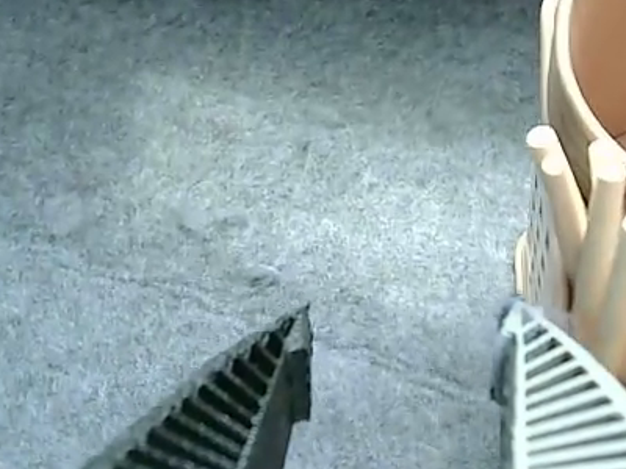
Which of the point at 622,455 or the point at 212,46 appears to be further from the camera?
the point at 212,46

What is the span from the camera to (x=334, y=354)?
0.931 feet

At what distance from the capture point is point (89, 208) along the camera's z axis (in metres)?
0.33

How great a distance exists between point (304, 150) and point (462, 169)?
71mm

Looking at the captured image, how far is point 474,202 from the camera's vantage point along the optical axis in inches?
11.50

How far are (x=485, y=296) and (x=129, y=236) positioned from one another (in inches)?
6.24

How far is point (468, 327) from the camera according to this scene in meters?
0.28

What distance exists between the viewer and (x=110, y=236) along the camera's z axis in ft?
1.06

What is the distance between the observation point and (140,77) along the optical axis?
34.9 cm

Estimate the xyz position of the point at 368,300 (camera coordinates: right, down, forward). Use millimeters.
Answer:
(23, 27, 288)

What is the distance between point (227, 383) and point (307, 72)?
0.24 meters

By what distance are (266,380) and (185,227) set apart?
210 millimetres

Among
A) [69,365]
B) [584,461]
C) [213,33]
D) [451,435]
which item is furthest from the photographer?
[213,33]

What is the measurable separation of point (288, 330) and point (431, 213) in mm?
175

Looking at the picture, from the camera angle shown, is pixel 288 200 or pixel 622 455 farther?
pixel 288 200

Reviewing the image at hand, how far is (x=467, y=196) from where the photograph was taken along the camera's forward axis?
294 mm

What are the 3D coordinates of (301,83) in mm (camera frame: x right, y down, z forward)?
(-5, -71, 329)

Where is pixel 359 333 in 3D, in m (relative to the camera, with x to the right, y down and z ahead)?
(0.019, 0.040, 0.284)

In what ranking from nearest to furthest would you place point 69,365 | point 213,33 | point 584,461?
point 584,461, point 69,365, point 213,33

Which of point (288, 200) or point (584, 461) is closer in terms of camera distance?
point (584, 461)

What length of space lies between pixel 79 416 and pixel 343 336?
114mm

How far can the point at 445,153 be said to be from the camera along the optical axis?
0.991 ft

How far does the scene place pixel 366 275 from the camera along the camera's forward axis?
0.956 ft
